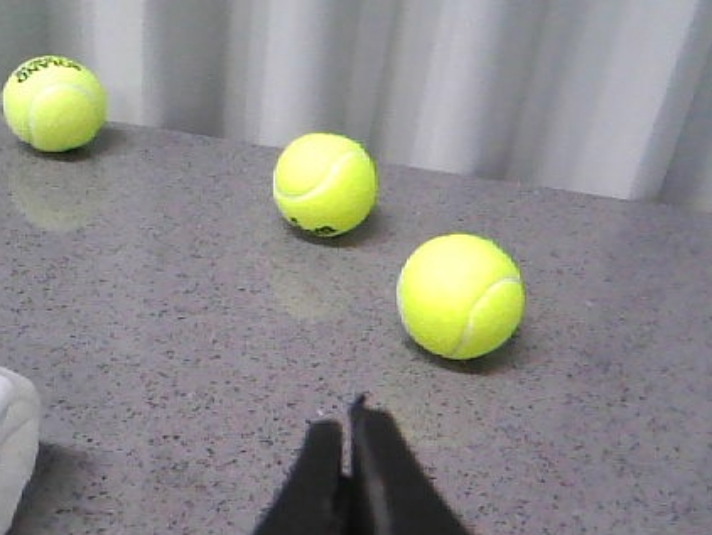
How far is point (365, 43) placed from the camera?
642 millimetres

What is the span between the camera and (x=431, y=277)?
42.8 cm

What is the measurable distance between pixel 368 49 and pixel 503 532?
1.334 feet

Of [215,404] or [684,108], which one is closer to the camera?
[215,404]

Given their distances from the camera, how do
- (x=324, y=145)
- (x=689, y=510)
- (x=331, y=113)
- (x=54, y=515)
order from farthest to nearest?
(x=331, y=113)
(x=324, y=145)
(x=689, y=510)
(x=54, y=515)

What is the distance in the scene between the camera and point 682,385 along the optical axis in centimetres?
46.4

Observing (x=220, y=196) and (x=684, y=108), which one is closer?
(x=220, y=196)

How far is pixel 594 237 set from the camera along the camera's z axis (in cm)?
60.3

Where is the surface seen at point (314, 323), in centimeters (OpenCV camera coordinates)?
(-2.3, 3.1, 46.5)

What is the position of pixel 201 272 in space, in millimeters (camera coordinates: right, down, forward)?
(-92, 3, 492)

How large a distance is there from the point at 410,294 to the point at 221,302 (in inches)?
4.33

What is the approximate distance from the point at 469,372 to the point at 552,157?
11.80 inches

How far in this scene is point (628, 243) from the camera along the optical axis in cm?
60.3

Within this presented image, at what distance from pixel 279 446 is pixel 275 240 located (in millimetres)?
187

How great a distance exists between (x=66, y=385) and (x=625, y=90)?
1.520 feet

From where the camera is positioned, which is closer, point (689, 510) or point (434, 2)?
point (689, 510)

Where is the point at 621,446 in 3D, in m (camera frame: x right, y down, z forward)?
(0.130, 0.087, 0.413)

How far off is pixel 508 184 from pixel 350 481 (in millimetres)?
591

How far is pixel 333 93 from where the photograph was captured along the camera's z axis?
0.651m

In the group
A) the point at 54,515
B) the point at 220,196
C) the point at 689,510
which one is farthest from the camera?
the point at 220,196

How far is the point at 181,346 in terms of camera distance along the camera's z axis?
0.431 m

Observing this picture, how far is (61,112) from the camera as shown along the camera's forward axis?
1.844ft

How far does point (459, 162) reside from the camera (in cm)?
67.2
